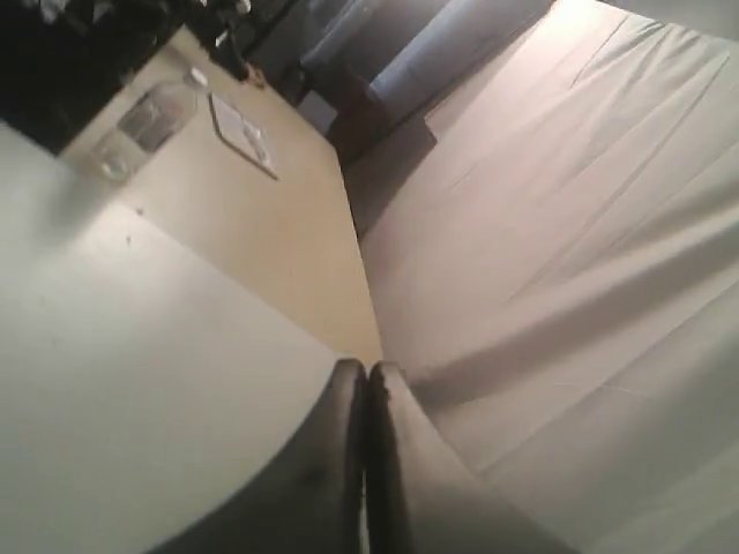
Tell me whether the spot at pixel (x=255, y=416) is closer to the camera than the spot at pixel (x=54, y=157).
Yes.
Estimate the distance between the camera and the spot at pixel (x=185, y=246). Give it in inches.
31.1 inches.
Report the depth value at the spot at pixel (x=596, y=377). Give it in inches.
31.8 inches.
